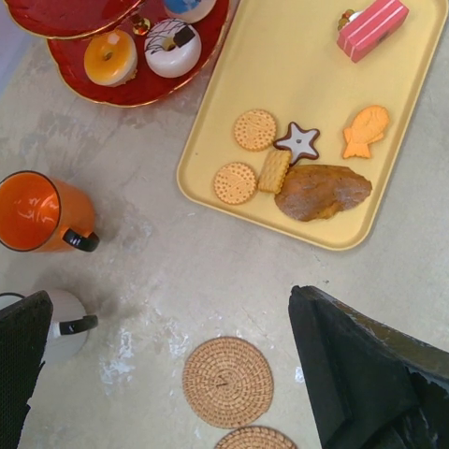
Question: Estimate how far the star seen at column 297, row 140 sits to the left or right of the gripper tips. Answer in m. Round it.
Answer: Right 0.12 m

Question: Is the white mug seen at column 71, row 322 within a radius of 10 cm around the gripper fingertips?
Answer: No

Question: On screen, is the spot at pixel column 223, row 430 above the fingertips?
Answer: No

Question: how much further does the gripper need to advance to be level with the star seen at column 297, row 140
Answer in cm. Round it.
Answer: 29 cm

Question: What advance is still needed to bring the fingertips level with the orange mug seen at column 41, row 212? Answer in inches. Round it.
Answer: 10 in

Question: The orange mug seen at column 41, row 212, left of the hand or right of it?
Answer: Left

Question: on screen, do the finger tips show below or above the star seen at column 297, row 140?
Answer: Below

